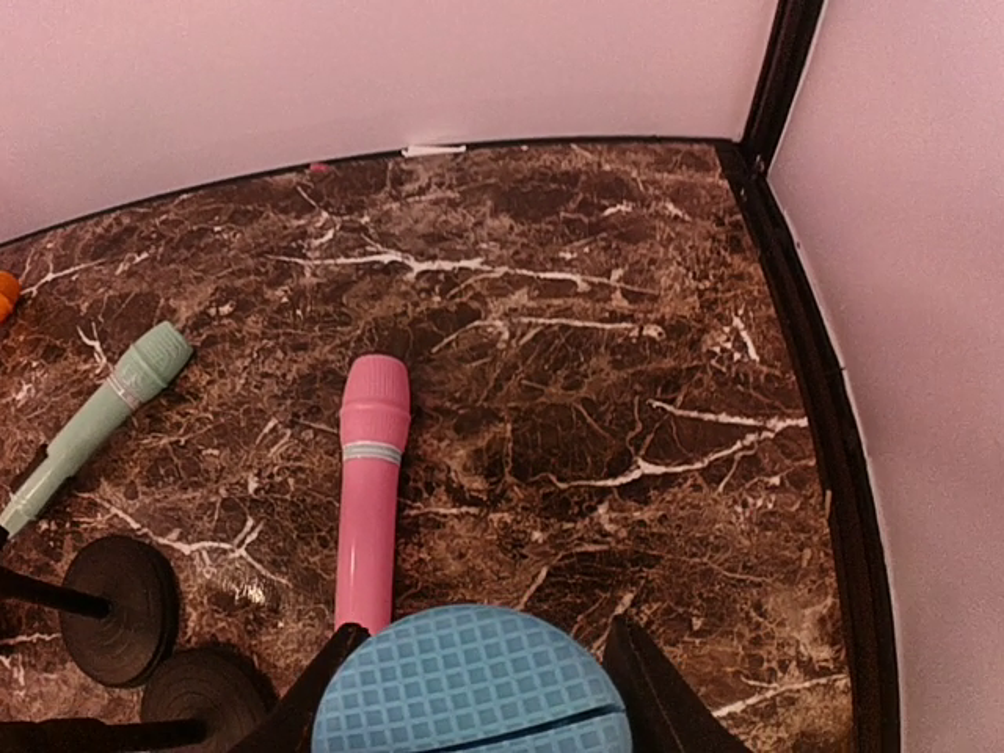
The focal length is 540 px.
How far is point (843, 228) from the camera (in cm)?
37.1
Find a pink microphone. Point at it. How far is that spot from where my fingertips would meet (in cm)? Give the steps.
Where the fingertips would meet: at (489, 651), depth ≈ 9.4 cm
Pink microphone: at (369, 494), depth ≈ 30.2 cm
Ahead = object depth - fingertip depth = 30.2 - 9.4 = 20.8 cm
Right of the fingertips ≈ -6.9 cm
Down from the fingertips ≈ 1.6 cm
Straight-line distance = sqrt(ahead^2 + right^2 + down^2) = sqrt(20.8^2 + (-6.9)^2 + 1.6^2) = 22.0 cm
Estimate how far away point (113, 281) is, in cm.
46.1
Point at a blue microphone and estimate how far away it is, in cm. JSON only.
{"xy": [471, 683], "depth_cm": 5.8}
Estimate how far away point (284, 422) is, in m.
0.366
